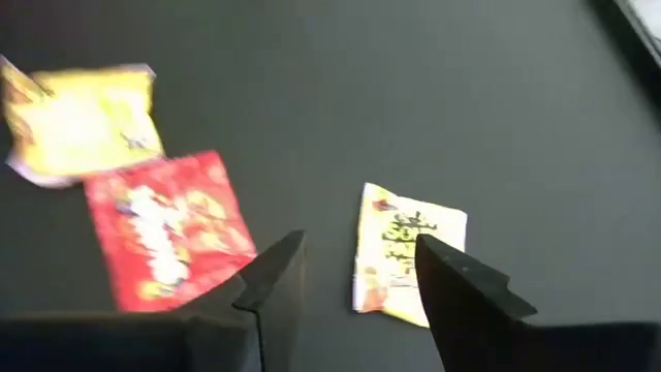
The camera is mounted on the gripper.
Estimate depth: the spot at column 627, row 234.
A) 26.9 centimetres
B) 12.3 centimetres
A)
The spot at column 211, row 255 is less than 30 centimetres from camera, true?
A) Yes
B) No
A)
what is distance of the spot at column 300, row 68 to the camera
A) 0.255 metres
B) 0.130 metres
A)
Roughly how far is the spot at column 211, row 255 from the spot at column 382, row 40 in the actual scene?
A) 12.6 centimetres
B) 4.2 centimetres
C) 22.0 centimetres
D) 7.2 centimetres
C)
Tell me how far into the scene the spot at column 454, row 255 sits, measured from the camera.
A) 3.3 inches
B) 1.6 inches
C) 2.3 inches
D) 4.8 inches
A)
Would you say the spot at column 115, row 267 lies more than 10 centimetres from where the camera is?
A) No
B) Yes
B)
